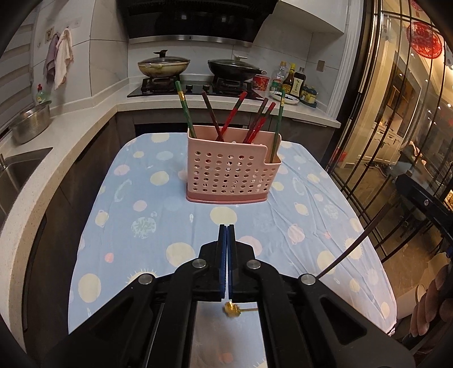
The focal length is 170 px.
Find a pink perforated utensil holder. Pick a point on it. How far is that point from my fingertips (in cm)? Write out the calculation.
Where the fingertips would meet: at (226, 229), depth ≈ 13.1 cm
Pink perforated utensil holder: at (225, 173), depth ≈ 32.3 cm
Forward = object depth - fingertip depth = 32.3 - 13.1 = 19.2 cm
Right of the fingertips ≈ -0.2 cm
Down from the fingertips ≈ -5.5 cm
Total distance = √(forward² + right² + down²) = √(19.2² + (-0.2)² + (-5.5)²) = 20.0 cm
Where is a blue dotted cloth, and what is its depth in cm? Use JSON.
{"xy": [142, 226], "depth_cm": 29.5}
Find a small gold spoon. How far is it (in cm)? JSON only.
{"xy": [232, 309], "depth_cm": 20.5}
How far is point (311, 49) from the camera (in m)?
1.018
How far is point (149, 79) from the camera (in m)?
0.831
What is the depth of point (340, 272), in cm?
27.2
